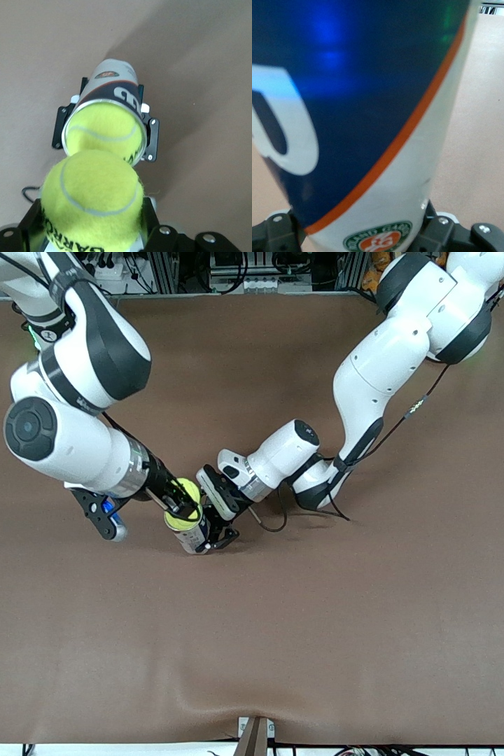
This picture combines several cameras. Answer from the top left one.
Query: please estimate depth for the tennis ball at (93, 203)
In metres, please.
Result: 0.120 m.
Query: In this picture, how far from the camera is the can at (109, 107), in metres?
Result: 0.179 m.
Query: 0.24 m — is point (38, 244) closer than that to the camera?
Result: Yes.
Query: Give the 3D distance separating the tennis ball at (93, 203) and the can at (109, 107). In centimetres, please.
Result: 8.0 cm.
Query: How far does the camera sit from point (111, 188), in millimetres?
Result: 127 mm.
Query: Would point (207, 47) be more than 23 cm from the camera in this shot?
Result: Yes.
